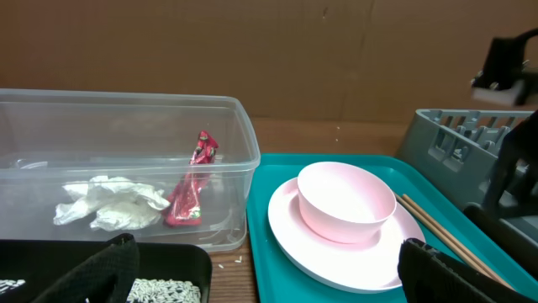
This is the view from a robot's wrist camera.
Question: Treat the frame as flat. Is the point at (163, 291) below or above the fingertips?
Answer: Below

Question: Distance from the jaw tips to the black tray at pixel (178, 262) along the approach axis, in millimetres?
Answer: 107 millimetres

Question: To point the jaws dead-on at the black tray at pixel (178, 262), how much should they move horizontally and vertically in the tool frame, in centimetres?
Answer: Left: 8.2 centimetres, down: 12.6 centimetres

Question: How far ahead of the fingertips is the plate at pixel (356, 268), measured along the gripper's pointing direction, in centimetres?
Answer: 13.4 centimetres

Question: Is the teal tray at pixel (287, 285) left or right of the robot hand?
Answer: Right

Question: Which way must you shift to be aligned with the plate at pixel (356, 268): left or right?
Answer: Right

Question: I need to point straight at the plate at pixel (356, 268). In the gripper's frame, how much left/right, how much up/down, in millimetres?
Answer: Right: 92 millimetres, down: 164 millimetres

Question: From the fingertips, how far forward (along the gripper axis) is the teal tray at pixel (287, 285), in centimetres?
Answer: 11.2 centimetres

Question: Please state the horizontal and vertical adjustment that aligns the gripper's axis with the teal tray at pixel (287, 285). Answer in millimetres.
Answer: Right: 17 millimetres, down: 164 millimetres

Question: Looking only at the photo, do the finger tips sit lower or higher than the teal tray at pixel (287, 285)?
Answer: Higher

